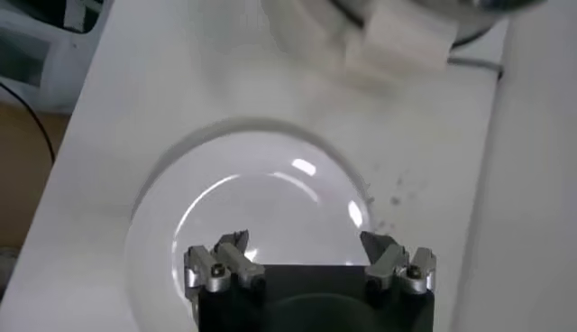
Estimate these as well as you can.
The scene depth at the point at [213, 97] is 15.4 inches.
The scene depth at the point at [552, 292] is 14.6 inches.
The scene depth at the point at [139, 308] is 13.5 inches.
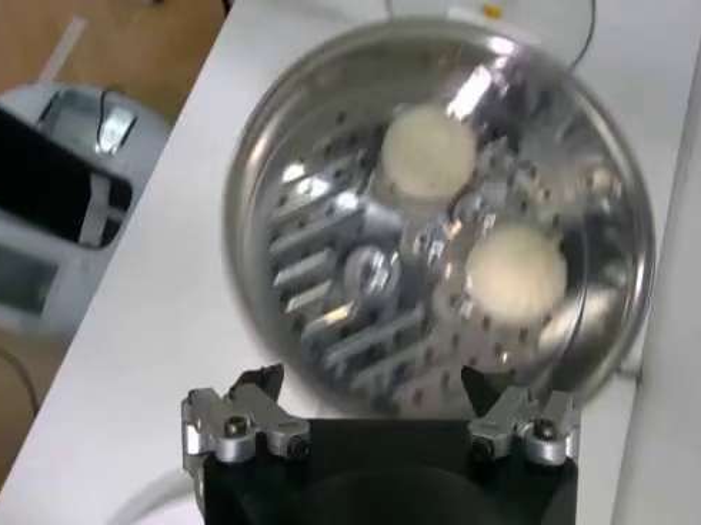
The scene depth at the point at [551, 368] is 14.3 inches.
The scene depth at the point at [390, 143] is 14.6 inches.
The scene depth at the point at [563, 267] is 13.7 inches.
